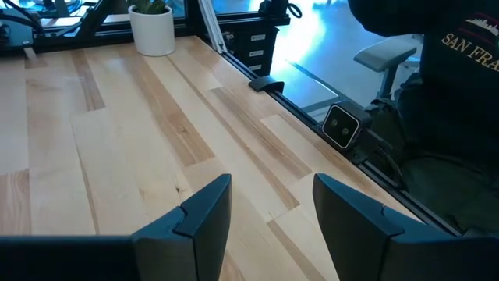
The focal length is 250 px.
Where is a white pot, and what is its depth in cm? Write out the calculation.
Location: (151, 26)
Endpoints: (132, 31), (173, 29)
Apparent size = √((173 - 132)² + (31 - 29)²) = 41 px
Actual size ≈ 7.5 cm
Distance = focal length · actual size / apparent size = 250 · 7.5 / 41 = 45.7 cm
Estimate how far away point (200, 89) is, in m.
0.418
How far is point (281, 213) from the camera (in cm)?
25.3
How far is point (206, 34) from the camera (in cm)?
59.5
